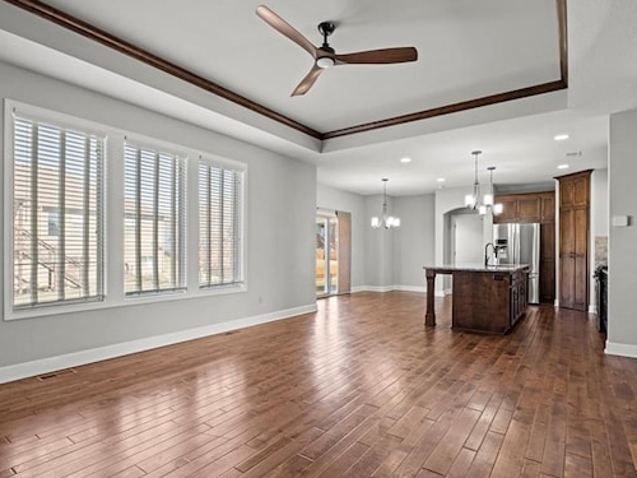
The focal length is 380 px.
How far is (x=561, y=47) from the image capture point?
3.62 m

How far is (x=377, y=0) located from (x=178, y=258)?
12.3 ft

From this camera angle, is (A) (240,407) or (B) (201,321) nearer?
(A) (240,407)

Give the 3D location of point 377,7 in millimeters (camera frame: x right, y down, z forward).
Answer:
(479, -1876, 3124)

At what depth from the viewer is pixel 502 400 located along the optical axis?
9.92 feet

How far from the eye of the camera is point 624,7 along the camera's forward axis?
261cm

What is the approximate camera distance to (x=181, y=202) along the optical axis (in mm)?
5076

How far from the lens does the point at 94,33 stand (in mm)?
3470

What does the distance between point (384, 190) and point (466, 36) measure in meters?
6.94

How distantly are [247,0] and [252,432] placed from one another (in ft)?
10.6

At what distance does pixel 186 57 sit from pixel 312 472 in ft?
12.9

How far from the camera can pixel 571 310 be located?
753 centimetres

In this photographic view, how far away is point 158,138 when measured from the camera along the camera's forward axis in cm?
475

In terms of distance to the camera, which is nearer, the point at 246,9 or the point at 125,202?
the point at 246,9

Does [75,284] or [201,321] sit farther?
[201,321]

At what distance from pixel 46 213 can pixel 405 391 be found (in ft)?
12.4

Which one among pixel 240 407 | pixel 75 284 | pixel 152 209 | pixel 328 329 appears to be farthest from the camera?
pixel 328 329

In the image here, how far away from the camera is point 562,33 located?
335cm

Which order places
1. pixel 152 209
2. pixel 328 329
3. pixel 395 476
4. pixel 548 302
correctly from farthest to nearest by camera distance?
1. pixel 548 302
2. pixel 328 329
3. pixel 152 209
4. pixel 395 476

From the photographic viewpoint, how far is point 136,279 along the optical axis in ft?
14.9

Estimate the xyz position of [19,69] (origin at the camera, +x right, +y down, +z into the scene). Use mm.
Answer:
(-2785, -1576, 3590)

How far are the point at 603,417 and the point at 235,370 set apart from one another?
3.09 meters

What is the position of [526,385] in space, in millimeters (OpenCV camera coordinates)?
(1869, 1318, 3382)
